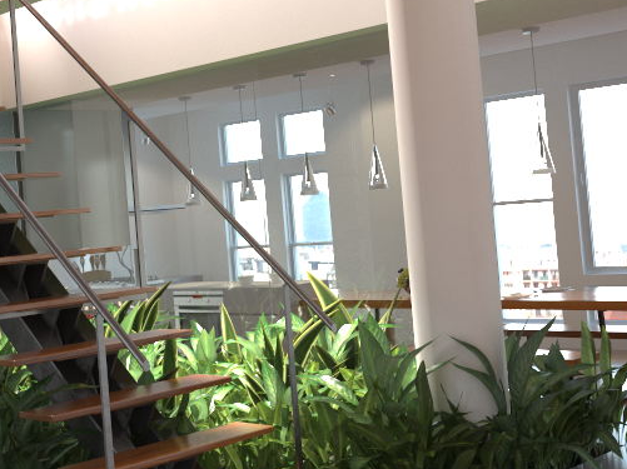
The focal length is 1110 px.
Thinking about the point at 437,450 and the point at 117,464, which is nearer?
the point at 117,464

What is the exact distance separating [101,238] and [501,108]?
15.7 ft

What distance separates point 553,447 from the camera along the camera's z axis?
13.4 ft

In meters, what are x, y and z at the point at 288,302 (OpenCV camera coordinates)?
(-0.09, 0.23, 3.86)

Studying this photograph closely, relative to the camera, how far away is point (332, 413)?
412 centimetres

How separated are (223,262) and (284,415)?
6.38ft

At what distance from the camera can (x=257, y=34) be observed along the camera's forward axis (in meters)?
5.70

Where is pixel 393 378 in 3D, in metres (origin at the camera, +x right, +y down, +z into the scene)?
(0.29, 0.52, 4.05)

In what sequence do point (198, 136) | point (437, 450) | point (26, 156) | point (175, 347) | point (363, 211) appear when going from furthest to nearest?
point (26, 156)
point (198, 136)
point (363, 211)
point (175, 347)
point (437, 450)

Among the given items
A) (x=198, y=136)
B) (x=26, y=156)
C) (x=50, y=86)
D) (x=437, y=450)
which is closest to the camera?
(x=437, y=450)

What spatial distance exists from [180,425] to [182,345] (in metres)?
1.46

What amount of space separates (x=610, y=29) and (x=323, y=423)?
481 centimetres

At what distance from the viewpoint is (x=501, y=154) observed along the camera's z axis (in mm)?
10489

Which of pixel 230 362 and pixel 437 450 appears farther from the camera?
pixel 230 362

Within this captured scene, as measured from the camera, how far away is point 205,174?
20.6ft

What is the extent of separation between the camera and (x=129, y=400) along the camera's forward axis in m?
3.73

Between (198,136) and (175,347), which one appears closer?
(175,347)

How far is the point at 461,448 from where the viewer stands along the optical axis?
3.91 meters

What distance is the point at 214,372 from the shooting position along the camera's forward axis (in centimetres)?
503

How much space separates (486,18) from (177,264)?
93.9 inches

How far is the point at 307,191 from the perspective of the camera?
5746 mm

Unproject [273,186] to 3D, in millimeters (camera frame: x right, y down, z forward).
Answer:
(-214, -255, 5913)

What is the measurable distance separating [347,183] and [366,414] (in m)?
1.85
